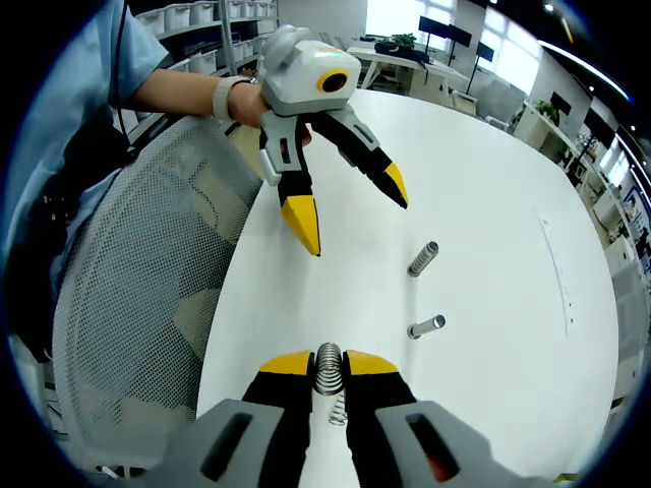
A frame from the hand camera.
the upright spring at [328, 368] camera distance: 9 cm
d_depth(the surface at [461, 157], the surface at [215, 206]): 10 cm
camera-to-surface at [246, 368] distance: 19 cm
far object the surface at [479, 264] vs the surface at [169, 354]: The surface at [479, 264]
the surface at [258, 350] z-depth: 20 cm
viewer distance to the surface at [322, 77]: 13 cm
